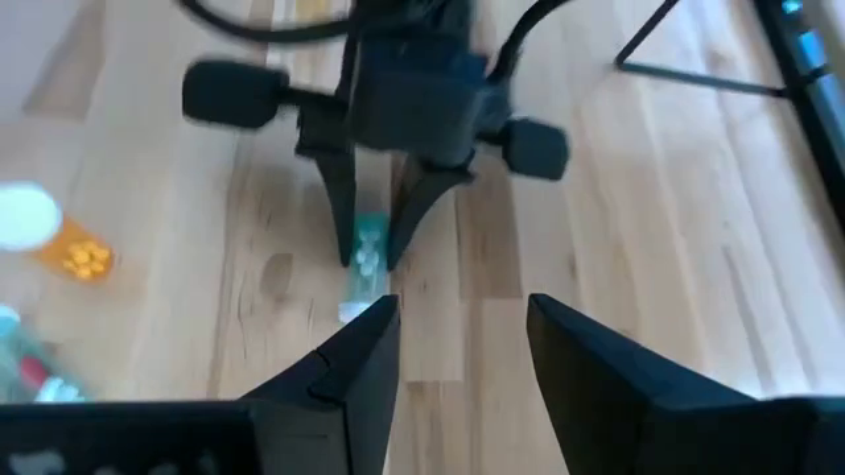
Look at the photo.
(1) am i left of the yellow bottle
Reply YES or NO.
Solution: NO
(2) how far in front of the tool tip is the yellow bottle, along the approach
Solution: ~63mm
